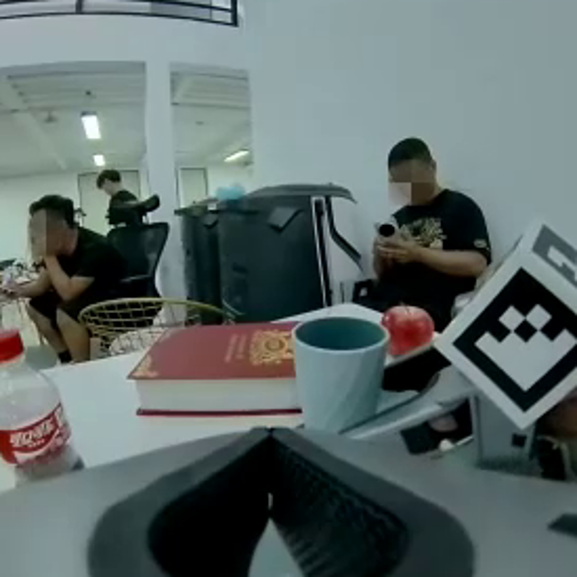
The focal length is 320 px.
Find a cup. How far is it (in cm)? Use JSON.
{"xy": [340, 370], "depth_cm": 22.4}
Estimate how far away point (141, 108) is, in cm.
385.8
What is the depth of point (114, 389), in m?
0.41
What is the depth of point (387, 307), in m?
1.11
